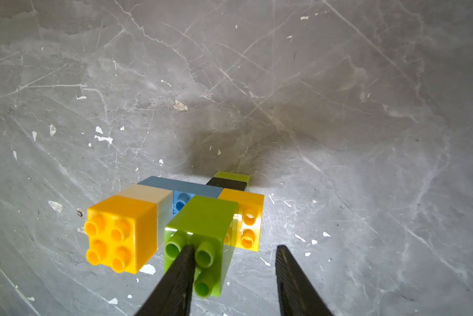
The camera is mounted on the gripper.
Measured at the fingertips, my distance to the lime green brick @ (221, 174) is 0.089 metres.
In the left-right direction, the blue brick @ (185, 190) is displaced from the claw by 0.035 metres left.
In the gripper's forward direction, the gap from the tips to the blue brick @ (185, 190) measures 0.045 metres.
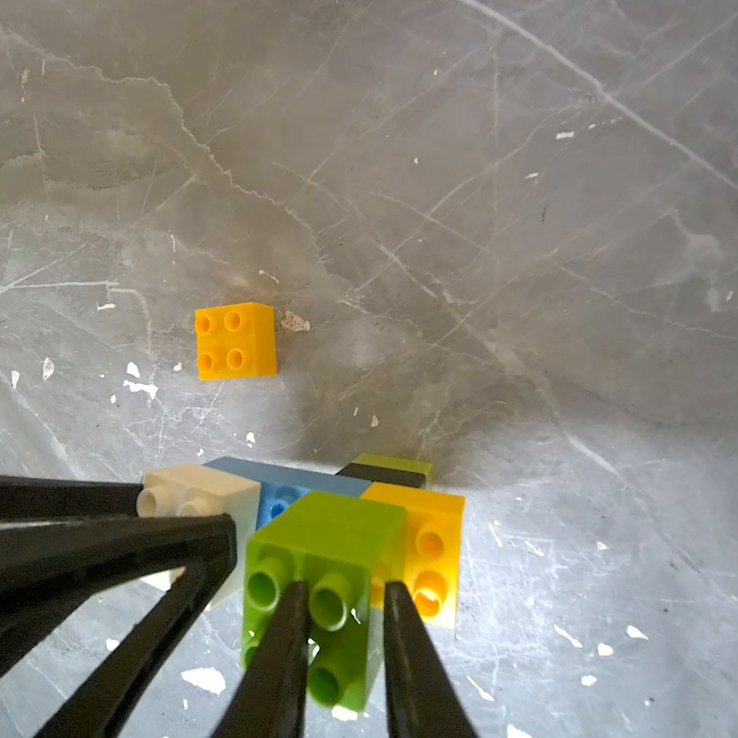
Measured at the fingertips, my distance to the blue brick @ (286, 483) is 0.047 metres.
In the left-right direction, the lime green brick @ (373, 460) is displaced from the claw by 0.012 metres right.
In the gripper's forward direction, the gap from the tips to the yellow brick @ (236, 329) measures 0.099 metres.
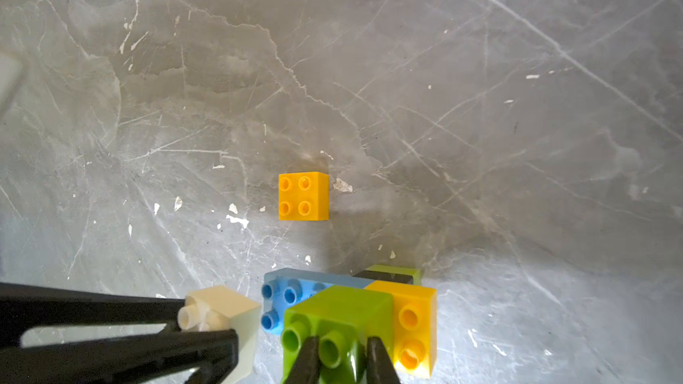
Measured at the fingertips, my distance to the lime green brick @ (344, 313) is 0.014 metres.
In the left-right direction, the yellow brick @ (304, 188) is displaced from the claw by 0.024 metres left.
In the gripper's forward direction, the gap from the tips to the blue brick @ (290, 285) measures 0.039 metres.
